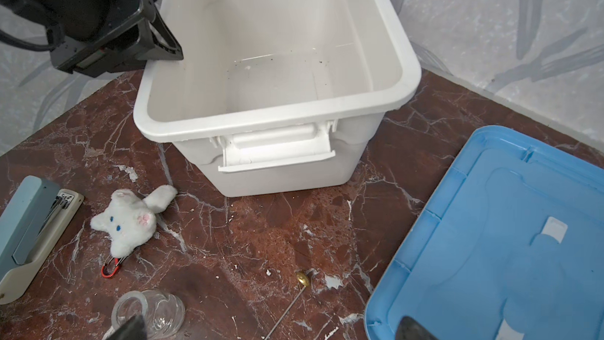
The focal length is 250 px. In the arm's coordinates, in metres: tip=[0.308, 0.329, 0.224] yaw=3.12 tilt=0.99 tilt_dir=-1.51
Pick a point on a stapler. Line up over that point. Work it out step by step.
Stapler: pixel (41, 208)
Going straight down, the gripper lands at: (288, 334)
Gap right in the image ≈ -0.320 m
Gap up in the image ≈ 0.141 m
Image right, in the arm's axes = (cos(yaw), sin(yaw)) = (cos(3.12), sin(3.12)) = (-1.000, 0.022)
Image up, in the arm's axes = (-sin(yaw), cos(yaw)) = (-0.022, -1.000)
Move = gap right * image right + gap up * image up = -0.320 * (-1.000, 0.022) + 0.141 * (-0.022, -1.000) = (0.317, -0.148) m
New position = tip + move = (0.308, 0.329) + (0.317, -0.148) = (0.625, 0.181) m
Length of the move = sqrt(0.317^2 + (-0.148)^2) = 0.350 m
Already lined up (within 0.02 m)? 0.350 >= 0.02, so no
